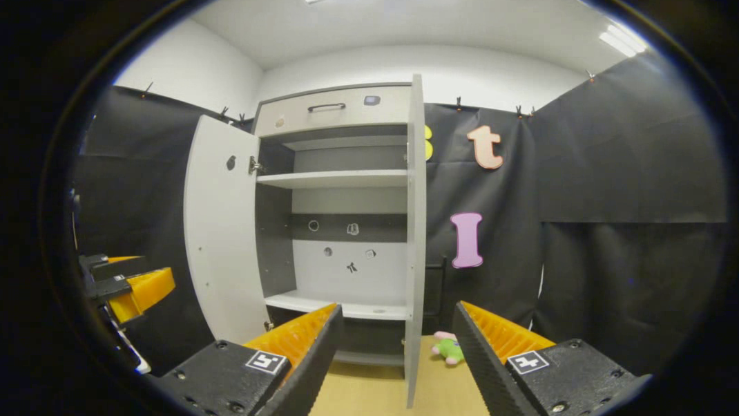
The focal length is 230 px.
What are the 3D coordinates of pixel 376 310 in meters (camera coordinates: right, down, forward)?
(0.014, 0.388, 0.669)

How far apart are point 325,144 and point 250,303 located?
2.289ft

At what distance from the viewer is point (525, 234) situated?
102.4 cm

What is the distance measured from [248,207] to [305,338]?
64.5 cm

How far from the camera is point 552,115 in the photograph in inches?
33.12

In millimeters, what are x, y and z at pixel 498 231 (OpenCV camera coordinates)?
(705, 137, 1061)

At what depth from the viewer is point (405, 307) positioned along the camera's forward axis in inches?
27.69

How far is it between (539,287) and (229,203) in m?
1.586

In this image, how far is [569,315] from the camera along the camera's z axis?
2.142 ft

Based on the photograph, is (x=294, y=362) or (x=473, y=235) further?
(x=473, y=235)

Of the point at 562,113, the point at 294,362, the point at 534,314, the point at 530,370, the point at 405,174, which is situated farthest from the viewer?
the point at 534,314

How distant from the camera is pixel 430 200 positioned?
1.109 m

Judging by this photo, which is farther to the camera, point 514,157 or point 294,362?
point 514,157

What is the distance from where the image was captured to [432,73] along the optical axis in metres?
1.252

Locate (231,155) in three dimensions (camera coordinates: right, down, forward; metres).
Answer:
(-0.401, -0.177, 0.533)

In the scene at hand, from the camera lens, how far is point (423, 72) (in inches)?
49.74

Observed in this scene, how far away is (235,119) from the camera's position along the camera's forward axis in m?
1.229

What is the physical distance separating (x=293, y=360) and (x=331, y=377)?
811 mm

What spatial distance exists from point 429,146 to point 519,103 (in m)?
0.837

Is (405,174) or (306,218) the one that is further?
(306,218)

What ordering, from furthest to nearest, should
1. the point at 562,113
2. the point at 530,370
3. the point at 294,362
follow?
the point at 562,113
the point at 294,362
the point at 530,370

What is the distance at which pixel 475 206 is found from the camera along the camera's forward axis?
3.547 ft

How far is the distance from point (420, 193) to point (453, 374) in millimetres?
846
